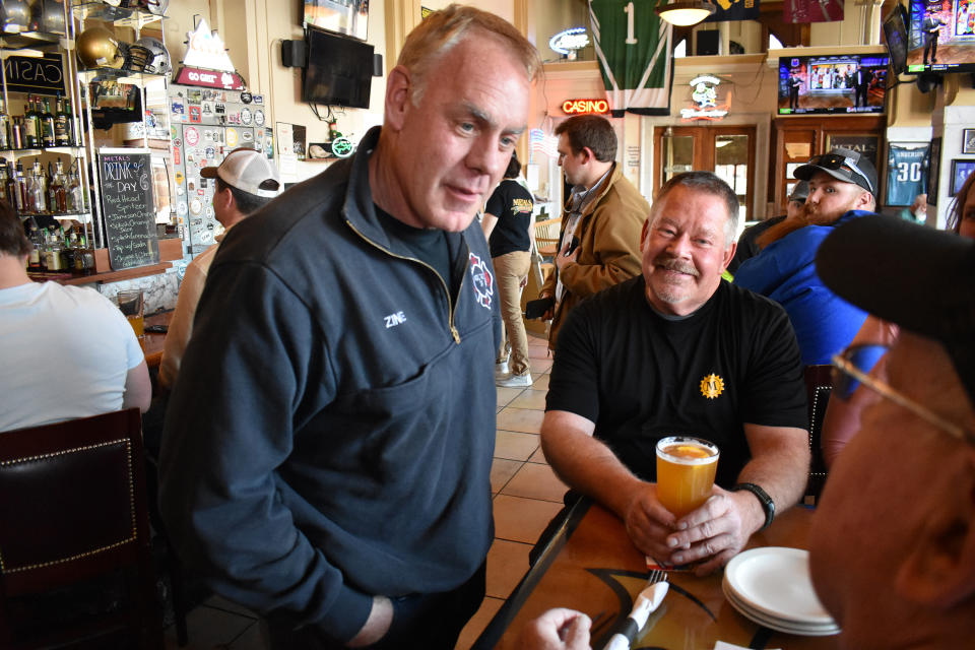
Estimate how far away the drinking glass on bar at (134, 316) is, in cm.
304.5
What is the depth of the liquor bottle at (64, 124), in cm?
445.7
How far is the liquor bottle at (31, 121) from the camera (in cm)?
445.7
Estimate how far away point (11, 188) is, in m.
4.434
